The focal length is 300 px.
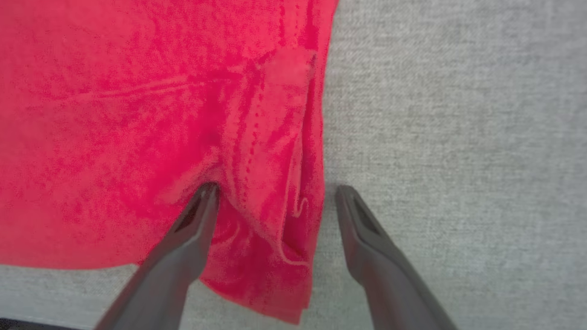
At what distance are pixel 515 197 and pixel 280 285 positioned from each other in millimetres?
89

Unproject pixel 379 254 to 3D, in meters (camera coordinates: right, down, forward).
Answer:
(0.022, 0.023, 0.078)

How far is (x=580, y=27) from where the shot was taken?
0.327ft

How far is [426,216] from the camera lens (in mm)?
109

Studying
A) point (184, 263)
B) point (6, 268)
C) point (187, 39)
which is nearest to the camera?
point (184, 263)

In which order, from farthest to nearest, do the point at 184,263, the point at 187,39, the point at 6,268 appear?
the point at 6,268 > the point at 187,39 > the point at 184,263

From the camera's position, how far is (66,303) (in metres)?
0.120

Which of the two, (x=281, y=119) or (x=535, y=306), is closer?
(x=281, y=119)

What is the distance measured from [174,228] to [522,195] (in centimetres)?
11.5

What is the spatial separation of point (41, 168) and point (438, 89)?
0.483ft

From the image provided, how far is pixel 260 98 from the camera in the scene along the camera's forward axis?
0.092m

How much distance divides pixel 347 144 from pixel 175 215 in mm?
68

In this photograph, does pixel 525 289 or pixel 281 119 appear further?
pixel 525 289

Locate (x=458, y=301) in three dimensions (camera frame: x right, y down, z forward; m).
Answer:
(0.061, 0.051, 0.115)

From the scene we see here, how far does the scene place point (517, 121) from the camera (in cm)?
10.4

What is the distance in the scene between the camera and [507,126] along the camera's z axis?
0.104 meters

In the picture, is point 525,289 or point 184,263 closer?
point 184,263

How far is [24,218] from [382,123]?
143mm

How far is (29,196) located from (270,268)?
99mm

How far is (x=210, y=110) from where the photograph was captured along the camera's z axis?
0.099 meters

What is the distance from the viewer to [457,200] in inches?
4.24

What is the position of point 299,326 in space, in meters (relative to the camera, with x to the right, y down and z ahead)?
(0.002, 0.067, 0.123)

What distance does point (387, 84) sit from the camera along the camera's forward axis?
0.334ft
